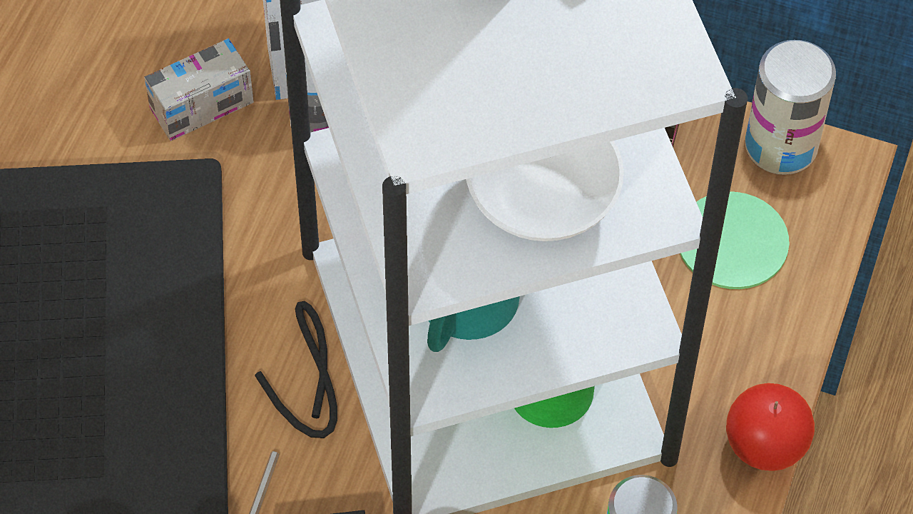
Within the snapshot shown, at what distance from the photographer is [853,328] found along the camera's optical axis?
282.3 centimetres

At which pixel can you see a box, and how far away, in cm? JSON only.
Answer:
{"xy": [199, 89], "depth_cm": 217.7}

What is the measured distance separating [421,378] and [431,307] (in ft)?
0.577

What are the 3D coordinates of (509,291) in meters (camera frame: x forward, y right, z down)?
(1.724, 0.037, 0.024)

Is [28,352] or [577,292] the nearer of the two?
[577,292]

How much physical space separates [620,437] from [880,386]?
3.273 feet

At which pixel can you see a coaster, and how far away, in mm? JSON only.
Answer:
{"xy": [747, 243], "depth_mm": 2155}

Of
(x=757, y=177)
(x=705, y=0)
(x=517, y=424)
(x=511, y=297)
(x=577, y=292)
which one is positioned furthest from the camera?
(x=705, y=0)

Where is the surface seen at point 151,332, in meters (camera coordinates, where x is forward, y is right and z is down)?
(2.096, -0.261, 0.064)

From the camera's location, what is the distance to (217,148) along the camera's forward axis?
2207 mm

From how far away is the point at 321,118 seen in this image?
2176 millimetres

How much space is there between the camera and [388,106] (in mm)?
1591

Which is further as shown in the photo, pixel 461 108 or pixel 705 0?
pixel 705 0

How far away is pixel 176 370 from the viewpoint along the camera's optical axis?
6.814 ft

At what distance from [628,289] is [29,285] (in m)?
0.541

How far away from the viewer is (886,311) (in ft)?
9.920

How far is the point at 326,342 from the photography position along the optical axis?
6.909 feet

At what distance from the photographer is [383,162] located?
62.20 inches

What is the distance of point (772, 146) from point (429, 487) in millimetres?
439
